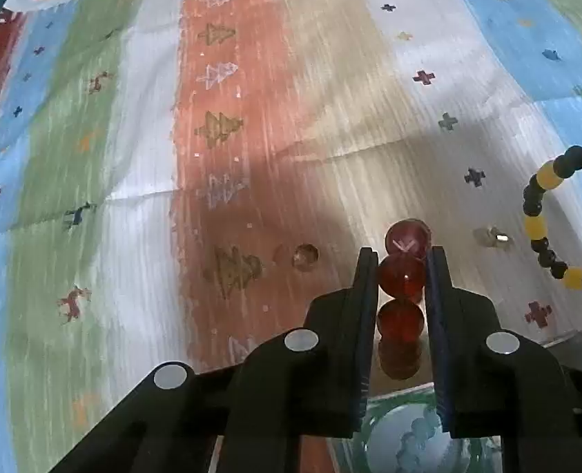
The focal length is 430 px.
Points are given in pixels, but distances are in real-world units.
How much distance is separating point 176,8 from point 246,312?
14.60 inches

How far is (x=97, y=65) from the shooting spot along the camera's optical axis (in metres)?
0.423

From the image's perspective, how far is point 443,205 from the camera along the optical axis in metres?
0.292

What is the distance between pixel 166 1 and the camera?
45.5 cm

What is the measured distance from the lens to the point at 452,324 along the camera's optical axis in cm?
8.2

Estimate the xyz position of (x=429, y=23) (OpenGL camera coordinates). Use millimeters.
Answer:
(134, 215, -375)

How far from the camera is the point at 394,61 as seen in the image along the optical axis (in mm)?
358

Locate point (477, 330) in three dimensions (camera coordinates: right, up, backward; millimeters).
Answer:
(37, -20, -80)

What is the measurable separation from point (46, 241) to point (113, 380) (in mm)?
141

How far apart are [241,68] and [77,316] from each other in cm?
26.5

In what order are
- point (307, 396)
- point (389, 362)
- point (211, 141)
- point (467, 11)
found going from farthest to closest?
point (467, 11) → point (211, 141) → point (389, 362) → point (307, 396)

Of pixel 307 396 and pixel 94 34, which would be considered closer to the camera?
pixel 307 396

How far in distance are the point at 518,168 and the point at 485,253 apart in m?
0.079

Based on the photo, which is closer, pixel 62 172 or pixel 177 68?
pixel 62 172

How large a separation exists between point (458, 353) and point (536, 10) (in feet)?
1.520

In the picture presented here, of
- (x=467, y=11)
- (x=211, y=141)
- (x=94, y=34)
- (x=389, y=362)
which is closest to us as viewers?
(x=389, y=362)

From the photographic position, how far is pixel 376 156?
1.046 feet

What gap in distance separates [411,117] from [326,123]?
7.2 centimetres

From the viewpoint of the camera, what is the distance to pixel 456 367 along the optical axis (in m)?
0.071

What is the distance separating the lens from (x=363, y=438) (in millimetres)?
233

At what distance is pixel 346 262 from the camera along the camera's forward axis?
11.28 inches

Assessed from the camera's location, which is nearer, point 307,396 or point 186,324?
point 307,396

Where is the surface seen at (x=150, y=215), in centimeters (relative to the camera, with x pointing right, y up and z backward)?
(-11.1, 1.3, -32.3)
